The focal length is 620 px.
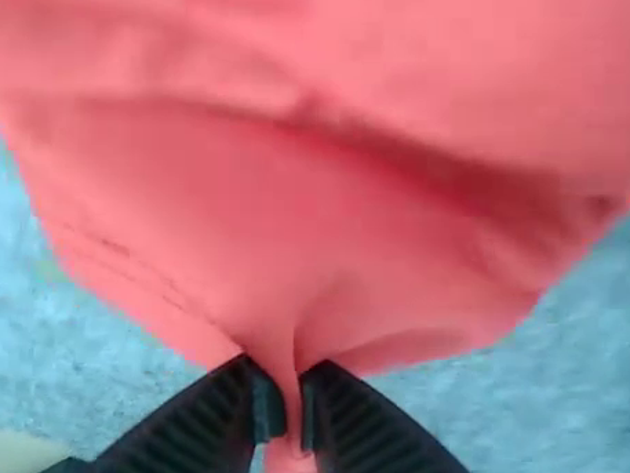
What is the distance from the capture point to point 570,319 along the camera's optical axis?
16.4 centimetres

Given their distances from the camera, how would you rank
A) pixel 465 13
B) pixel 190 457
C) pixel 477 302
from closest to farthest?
pixel 190 457
pixel 465 13
pixel 477 302

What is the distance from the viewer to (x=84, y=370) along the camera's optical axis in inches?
7.31

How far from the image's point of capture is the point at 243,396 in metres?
0.113

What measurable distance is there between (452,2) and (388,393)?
108 millimetres

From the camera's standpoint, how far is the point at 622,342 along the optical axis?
16.6 cm

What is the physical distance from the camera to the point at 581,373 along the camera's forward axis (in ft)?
0.562

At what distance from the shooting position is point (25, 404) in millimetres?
194

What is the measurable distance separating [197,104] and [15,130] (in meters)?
0.042

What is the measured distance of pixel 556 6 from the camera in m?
0.118

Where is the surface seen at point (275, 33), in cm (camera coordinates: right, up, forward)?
(-0.8, 4.1, 12.9)

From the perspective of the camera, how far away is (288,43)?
5.08 inches

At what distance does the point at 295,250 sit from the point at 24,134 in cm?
6.5

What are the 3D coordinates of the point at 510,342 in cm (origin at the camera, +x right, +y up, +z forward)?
(5.4, -2.9, 16.9)

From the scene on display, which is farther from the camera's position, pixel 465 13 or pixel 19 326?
pixel 19 326

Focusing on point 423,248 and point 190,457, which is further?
point 423,248

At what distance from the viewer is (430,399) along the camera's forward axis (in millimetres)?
180

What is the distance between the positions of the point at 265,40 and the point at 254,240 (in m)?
0.043

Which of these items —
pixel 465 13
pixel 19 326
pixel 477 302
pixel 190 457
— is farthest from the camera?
pixel 19 326

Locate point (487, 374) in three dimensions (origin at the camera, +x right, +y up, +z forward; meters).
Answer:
(0.049, -0.039, 0.174)

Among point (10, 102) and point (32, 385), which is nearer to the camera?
point (10, 102)

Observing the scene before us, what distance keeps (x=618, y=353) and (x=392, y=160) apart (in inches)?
3.45

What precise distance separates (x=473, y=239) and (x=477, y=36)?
43 millimetres
